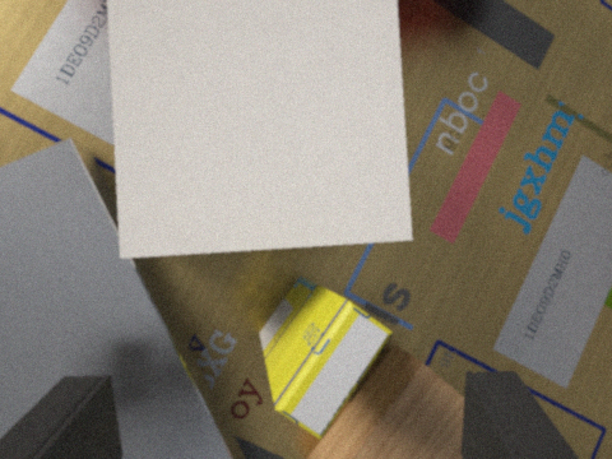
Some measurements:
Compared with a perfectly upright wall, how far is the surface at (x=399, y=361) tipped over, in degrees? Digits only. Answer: 0
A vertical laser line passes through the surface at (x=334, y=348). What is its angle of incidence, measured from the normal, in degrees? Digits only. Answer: 1
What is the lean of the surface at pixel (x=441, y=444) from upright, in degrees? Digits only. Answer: 90
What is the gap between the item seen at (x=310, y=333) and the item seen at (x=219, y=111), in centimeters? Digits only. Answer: 1
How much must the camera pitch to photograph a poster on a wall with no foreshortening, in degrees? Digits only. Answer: 82
